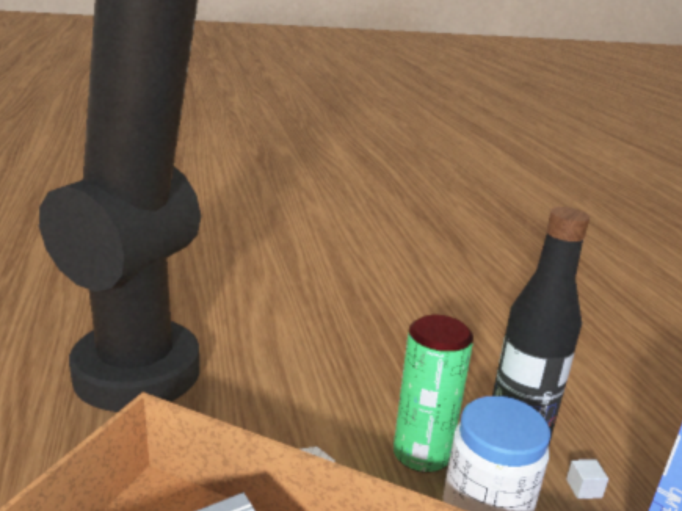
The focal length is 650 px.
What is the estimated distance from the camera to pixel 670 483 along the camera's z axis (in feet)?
1.375

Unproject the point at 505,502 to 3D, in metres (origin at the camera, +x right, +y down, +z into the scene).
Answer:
(0.118, 0.177, 0.458)

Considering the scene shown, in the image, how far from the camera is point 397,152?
4.741ft

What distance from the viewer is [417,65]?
2.549 meters

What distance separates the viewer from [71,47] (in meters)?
2.332

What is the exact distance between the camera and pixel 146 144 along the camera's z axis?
1.705ft

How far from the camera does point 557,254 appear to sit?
510mm

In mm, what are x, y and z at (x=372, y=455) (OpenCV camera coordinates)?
(28, 179, 579)

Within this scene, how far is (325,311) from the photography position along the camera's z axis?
80.3 cm

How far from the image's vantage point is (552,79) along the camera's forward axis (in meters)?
2.483

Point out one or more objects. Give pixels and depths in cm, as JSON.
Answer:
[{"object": "bottle", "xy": [546, 322], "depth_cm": 52.1}, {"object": "jar", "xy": [497, 461], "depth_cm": 44.8}, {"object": "block", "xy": [587, 478], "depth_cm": 53.6}]

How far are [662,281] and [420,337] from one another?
0.593m
